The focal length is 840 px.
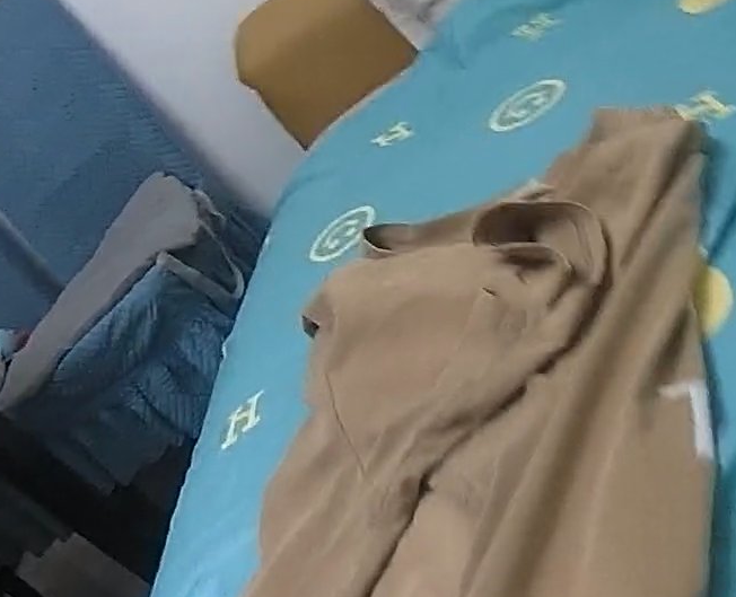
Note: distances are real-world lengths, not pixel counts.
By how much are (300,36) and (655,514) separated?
3.346ft

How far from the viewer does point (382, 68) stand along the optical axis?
1.14 m

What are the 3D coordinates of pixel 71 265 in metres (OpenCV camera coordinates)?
(-0.556, -0.073, 1.517)

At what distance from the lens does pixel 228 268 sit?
123.0 cm

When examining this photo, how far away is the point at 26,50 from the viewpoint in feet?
4.40

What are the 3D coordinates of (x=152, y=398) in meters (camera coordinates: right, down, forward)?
(-0.316, 0.140, 1.201)

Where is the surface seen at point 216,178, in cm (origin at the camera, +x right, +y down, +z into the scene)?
(-27.2, -21.7, 148.4)

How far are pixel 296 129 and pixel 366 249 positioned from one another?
0.67m

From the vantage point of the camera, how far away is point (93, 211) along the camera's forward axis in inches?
57.87

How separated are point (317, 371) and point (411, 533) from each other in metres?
0.18

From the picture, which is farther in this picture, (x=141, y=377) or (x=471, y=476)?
(x=141, y=377)

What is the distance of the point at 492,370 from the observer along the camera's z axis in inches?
16.43

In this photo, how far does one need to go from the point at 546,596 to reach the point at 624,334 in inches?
5.28

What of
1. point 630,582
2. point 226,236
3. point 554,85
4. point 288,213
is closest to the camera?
point 630,582

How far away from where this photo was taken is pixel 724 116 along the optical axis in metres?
0.51

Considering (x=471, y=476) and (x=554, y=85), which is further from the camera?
(x=554, y=85)

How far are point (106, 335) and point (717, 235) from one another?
2.991 feet

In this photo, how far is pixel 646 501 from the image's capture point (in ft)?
0.94

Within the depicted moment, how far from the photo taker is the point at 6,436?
92.5cm

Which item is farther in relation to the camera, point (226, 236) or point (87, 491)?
point (226, 236)

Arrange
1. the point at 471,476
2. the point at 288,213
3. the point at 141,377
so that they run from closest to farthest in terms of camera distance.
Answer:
the point at 471,476, the point at 288,213, the point at 141,377

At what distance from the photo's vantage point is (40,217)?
4.849ft

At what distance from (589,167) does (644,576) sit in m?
0.29
